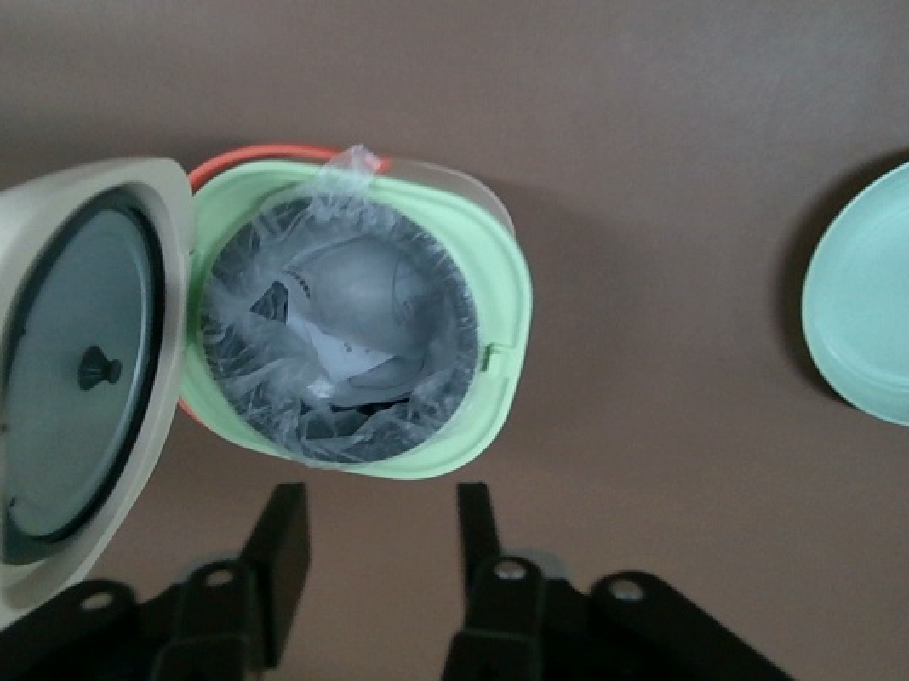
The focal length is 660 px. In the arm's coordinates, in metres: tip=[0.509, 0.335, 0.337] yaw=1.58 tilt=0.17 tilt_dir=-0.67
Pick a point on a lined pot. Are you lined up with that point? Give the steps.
Lined pot: pixel (344, 324)
Going straight down, the gripper lands at: (445, 297)
Error right in the picture ≈ -0.050 m
Error up in the picture ≈ -0.018 m
Picture right, in the arm's axes = (cos(yaw), sin(yaw)) = (cos(1.58), sin(1.58)) = (-0.009, 1.000)
Picture up, in the arm's axes = (-sin(yaw), cos(yaw)) = (-1.000, -0.009)
Move = error right * picture right + error up * picture up = -0.050 * (-0.009, 1.000) + (-0.018) * (-1.000, -0.009) = (0.018, -0.050) m
Goal = tip + move = (0.509, 0.335) + (0.018, -0.050) = (0.527, 0.285) m
Length of the move = sqrt(0.018^2 + (-0.050)^2) = 0.053 m
Lined up (within 0.02 m)? 0.053 >= 0.02, so no
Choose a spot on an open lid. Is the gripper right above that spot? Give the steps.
Open lid: pixel (46, 375)
Going straight down, the gripper lands at: (445, 297)
Error right in the picture ≈ -0.144 m
Error up in the picture ≈ -0.008 m
Picture right, in the arm's axes = (cos(yaw), sin(yaw)) = (cos(1.58), sin(1.58)) = (-0.009, 1.000)
Picture up, in the arm's axes = (-sin(yaw), cos(yaw)) = (-1.000, -0.009)
Move = error right * picture right + error up * picture up = -0.144 * (-0.009, 1.000) + (-0.008) * (-1.000, -0.009) = (0.009, -0.144) m
Goal = tip + move = (0.509, 0.335) + (0.009, -0.144) = (0.518, 0.191) m
Length of the move = sqrt(0.009^2 + (-0.144)^2) = 0.144 m
Lined up (within 0.02 m)? 0.144 >= 0.02, so no
